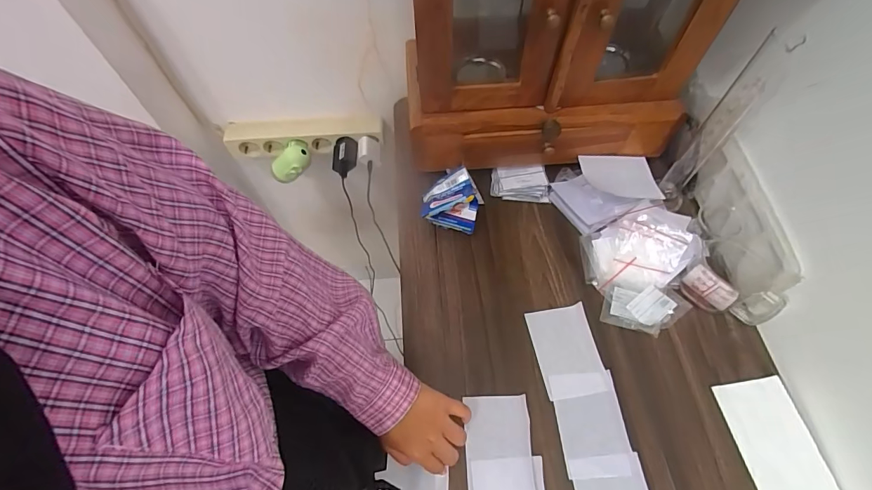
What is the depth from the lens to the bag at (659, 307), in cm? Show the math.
Edge pixels: (605, 292), (686, 312)
Actual size across the line of sight ≈ 10.7 cm
Apparent size = sqrt((686 - 605)^2 + (312 - 292)^2) = 83 px
Focal length ≈ 410 px
Distance = focal length * actual size / apparent size = 410 * 10.7 / 83 = 52.9 cm
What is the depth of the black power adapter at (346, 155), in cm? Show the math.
Edge pixels: (346, 136), (342, 179)
Actual size across the line of sight ≈ 7.9 cm
Apparent size = sqrt((346 - 342)^2 + (179 - 136)^2) = 43 px
Distance = focal length * actual size / apparent size = 410 * 7.9 / 43 = 75.3 cm
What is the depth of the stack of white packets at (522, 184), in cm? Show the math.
Edge pixels: (490, 184), (549, 184)
Actual size across the line of sight ≈ 8.9 cm
Apparent size = 549 - 490 = 59 px
Distance = focal length * actual size / apparent size = 410 * 8.9 / 59 = 61.8 cm
